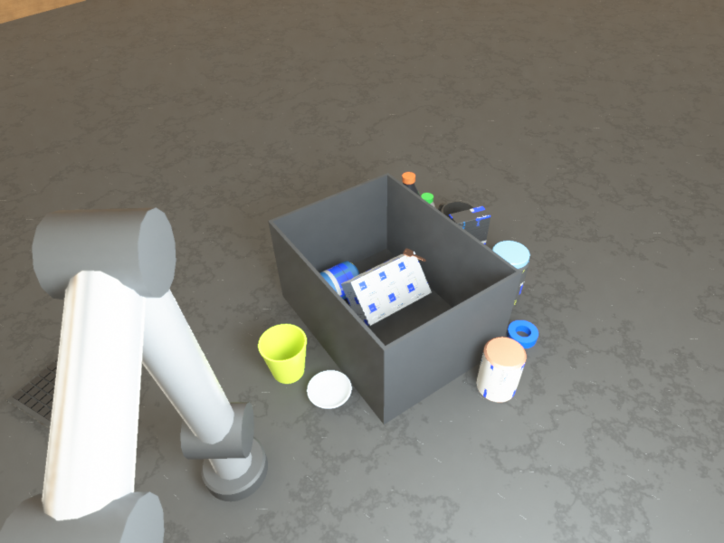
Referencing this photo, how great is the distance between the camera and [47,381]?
3.244ft

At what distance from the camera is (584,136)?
65.33 inches

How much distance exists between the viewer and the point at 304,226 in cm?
106.6

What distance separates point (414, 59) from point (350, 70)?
0.974ft

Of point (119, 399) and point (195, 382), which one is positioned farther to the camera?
point (195, 382)

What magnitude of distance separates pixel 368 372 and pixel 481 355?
0.838 ft

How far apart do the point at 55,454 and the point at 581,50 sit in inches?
96.72

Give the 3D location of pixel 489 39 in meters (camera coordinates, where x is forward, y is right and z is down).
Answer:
(2.335, 0.594, -1.084)

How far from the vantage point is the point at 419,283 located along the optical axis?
3.561ft

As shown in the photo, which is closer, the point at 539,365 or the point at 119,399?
the point at 119,399

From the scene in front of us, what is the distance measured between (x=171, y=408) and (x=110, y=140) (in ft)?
3.818

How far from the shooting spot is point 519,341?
102.3cm

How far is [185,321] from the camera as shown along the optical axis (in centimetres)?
55.3

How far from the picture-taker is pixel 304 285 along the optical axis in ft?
3.213

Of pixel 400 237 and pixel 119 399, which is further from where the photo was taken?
pixel 400 237

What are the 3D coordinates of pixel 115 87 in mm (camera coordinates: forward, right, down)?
(2050, -1012, -756)

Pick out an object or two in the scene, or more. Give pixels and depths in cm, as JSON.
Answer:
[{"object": "bowl", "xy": [329, 389], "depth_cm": 96.9}, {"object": "cup", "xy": [284, 348], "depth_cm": 101.3}, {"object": "can", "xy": [500, 368], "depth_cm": 87.1}]

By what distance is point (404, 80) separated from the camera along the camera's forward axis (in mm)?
2026
